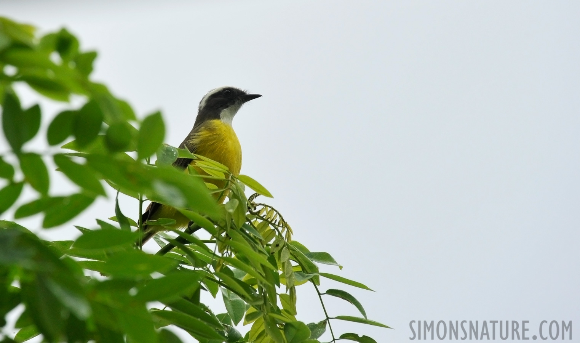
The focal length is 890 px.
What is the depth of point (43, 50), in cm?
27.7
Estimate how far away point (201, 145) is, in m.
0.613
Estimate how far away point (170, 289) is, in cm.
28.6
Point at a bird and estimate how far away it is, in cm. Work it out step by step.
Pixel: (206, 145)
Endpoints: (142, 244), (239, 89)
Size in pixels = √((239 - 142)² + (244 - 89)²) = 183 px
Physical size ≈ 12.8 cm
Distance from the camera = focal length · physical size / size in pixels = 890 · 12.8 / 183 = 62.3 cm
